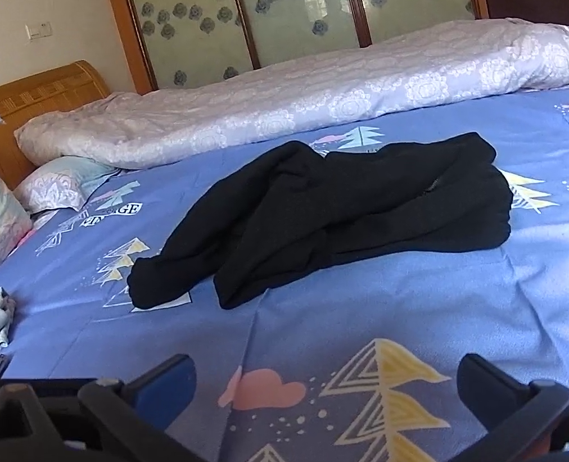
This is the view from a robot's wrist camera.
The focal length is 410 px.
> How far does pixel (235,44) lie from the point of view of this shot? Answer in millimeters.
roughly 2066 mm
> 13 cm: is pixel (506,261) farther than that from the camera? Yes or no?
yes
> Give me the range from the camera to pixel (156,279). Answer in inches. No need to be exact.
roughly 17 in
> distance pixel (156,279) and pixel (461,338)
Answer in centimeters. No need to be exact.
roughly 30 cm
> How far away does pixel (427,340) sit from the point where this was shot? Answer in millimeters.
roughly 246 mm
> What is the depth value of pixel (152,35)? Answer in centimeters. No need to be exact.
roughly 208 cm
